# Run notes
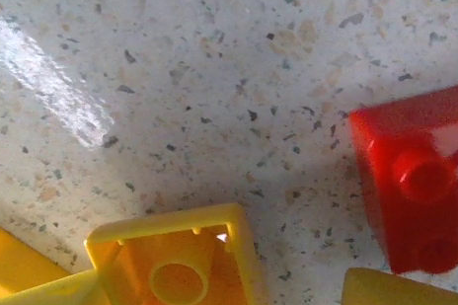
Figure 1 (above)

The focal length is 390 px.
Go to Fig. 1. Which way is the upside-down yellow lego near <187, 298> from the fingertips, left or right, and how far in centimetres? That's 0.9 centimeters left.
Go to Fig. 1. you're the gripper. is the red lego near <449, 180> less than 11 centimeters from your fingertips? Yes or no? yes
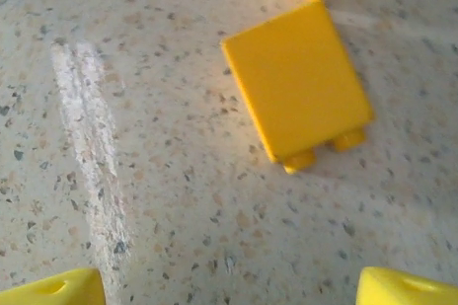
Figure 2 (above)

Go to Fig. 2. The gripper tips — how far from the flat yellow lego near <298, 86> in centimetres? Around 5.6 centimeters to the flat yellow lego near <298, 86>.
